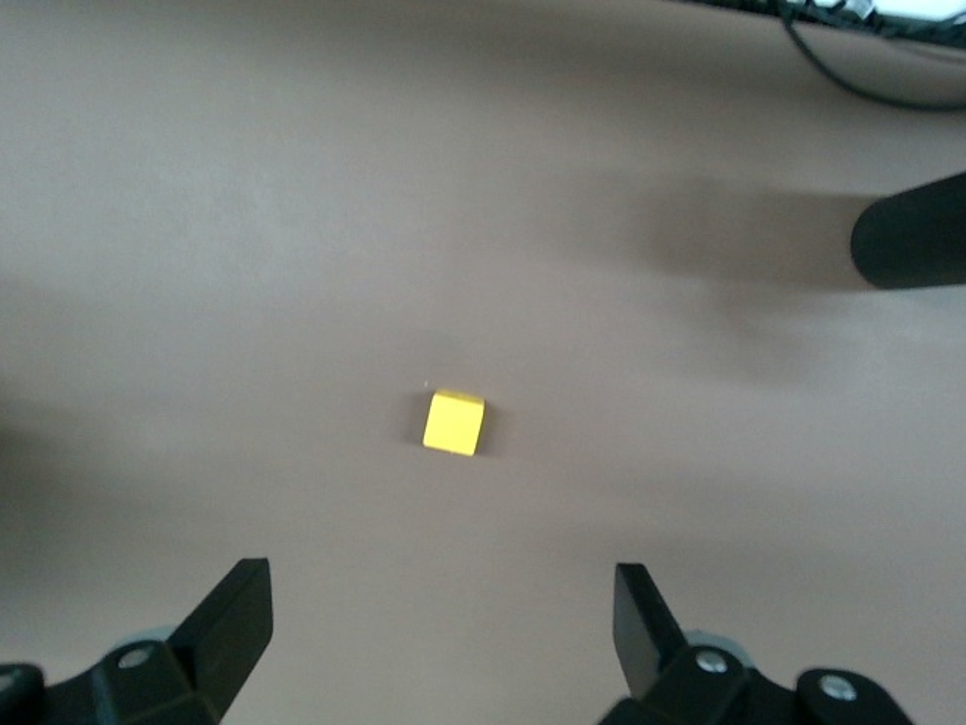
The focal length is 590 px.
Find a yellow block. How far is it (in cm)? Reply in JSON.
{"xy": [453, 425], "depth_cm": 54.6}
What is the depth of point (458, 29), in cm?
56.8
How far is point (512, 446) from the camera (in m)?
0.603
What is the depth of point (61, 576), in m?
0.616
